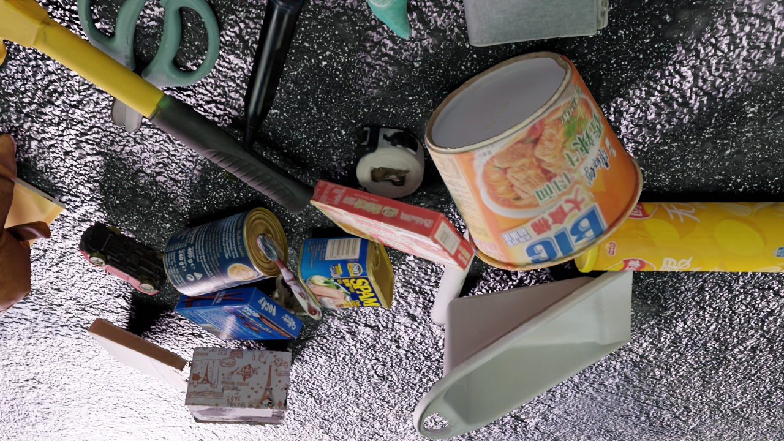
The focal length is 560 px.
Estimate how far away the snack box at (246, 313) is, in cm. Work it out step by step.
Edge pixels: (178, 313), (292, 314)
Physical size ≈ 14.3 cm
Size in the image = √((292 − 178)² + (314 − 313)²) = 114 px
Distance = focal length × physical size ÷ size in the image = 560 × 14.3 ÷ 114 = 70.2 cm
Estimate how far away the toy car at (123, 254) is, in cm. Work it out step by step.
Edge pixels: (82, 235), (166, 280)
Physical size ≈ 11.0 cm
Size in the image = √((166 − 82)² + (280 − 235)²) = 95 px
Distance = focal length × physical size ÷ size in the image = 560 × 11.0 ÷ 95 = 64.8 cm
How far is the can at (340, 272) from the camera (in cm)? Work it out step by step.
Edge pixels: (298, 273), (393, 273)
Physical size ≈ 10.7 cm
Size in the image = 393 − 298 = 95 px
Distance = focal length × physical size ÷ size in the image = 560 × 10.7 ÷ 95 = 63.1 cm
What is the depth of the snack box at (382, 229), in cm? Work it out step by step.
Edge pixels: (311, 198), (473, 251)
Physical size ≈ 16.0 cm
Size in the image = √((473 − 311)² + (251 − 198)²) = 170 px
Distance = focal length × physical size ÷ size in the image = 560 × 16.0 ÷ 170 = 52.7 cm
